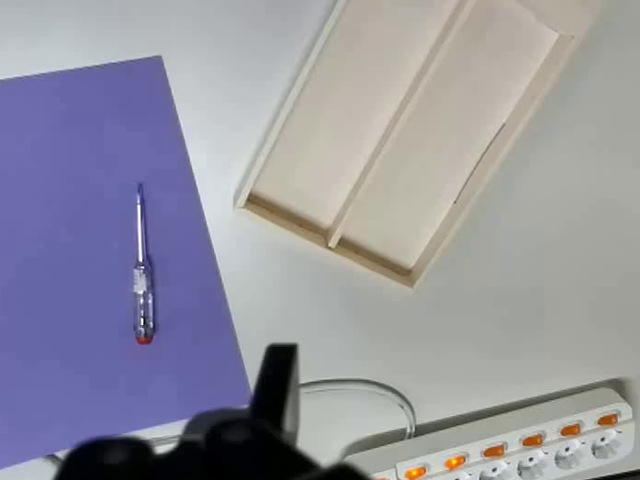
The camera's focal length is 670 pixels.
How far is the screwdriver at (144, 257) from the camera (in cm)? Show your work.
Real size ≈ 12.6 cm
Edges: (144, 206), (144, 344)
Apparent size = 344 − 206 = 138 px
Depth = focal length × real size ÷ apparent size = 670 × 12.6 ÷ 138 = 61.2 cm
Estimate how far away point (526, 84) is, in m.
0.568
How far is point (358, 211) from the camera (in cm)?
59.0
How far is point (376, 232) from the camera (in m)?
0.602
